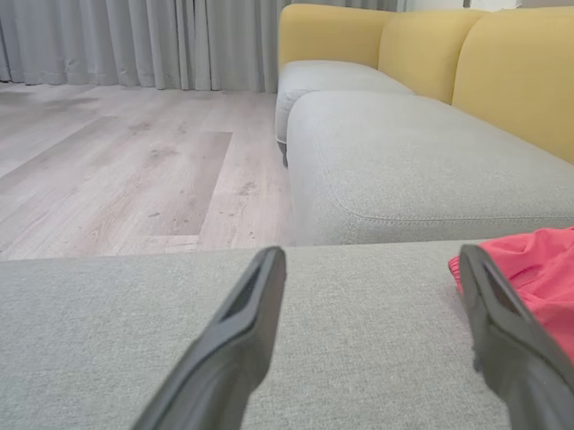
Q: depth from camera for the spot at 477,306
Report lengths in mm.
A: 84 millimeters.
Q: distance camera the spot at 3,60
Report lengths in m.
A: 3.477 meters.
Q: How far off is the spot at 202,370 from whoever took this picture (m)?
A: 0.074 meters.
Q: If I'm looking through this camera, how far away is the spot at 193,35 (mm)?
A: 3485 millimeters.
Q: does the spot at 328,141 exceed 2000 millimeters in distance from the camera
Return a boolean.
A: False
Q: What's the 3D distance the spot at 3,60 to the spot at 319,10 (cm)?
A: 235.7 centimeters.
